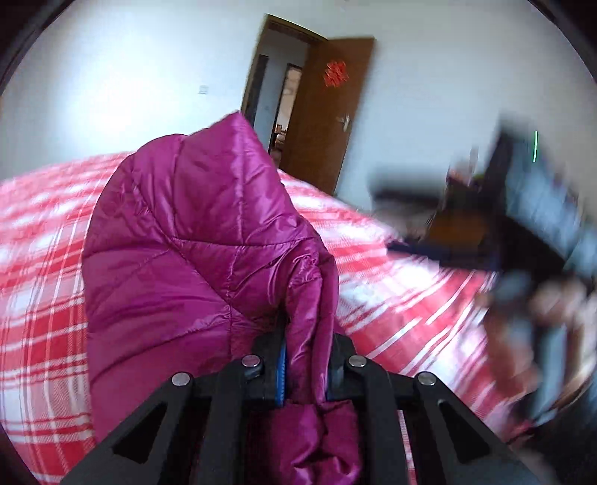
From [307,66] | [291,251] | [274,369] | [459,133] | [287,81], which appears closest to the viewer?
[274,369]

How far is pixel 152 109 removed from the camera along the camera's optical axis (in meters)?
1.289

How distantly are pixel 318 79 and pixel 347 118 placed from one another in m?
0.667

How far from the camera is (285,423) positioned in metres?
0.062

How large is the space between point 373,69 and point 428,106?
661 millimetres

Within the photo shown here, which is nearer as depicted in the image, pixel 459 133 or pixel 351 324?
pixel 351 324

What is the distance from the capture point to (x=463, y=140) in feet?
3.748

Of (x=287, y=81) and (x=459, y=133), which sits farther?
(x=287, y=81)

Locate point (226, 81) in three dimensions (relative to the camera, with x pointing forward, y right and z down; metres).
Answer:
(1.559, -0.660, -1.580)

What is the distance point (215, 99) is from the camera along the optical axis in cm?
161.5

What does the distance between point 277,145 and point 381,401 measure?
431.6 cm

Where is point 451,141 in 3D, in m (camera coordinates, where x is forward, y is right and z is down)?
(1.220, 1.084, -0.815)

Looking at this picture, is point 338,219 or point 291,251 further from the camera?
point 338,219

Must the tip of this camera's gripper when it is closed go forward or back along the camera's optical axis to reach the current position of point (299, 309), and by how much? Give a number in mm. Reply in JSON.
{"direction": "back", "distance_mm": 31}

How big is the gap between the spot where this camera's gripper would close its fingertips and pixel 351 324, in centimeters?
13.4

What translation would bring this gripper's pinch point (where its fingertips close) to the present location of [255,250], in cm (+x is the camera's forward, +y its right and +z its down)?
(-0.1, -2.5, -3.8)

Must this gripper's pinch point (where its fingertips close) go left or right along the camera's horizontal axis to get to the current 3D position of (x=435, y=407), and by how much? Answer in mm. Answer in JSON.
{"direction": "right", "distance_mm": 42}

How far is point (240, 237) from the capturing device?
0.132m

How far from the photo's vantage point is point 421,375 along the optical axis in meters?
0.066

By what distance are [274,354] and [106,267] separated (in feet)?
0.505

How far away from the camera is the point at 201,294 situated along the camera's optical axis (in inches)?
5.65

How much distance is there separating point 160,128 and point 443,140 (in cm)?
221.8

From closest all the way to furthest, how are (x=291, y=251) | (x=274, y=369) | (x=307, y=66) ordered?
(x=274, y=369) < (x=291, y=251) < (x=307, y=66)

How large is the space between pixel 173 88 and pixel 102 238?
6.554ft

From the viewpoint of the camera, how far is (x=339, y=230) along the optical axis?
467mm

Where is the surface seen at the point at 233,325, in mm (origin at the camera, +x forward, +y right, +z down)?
(136, -42, 44)

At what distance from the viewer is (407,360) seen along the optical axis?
20.7cm
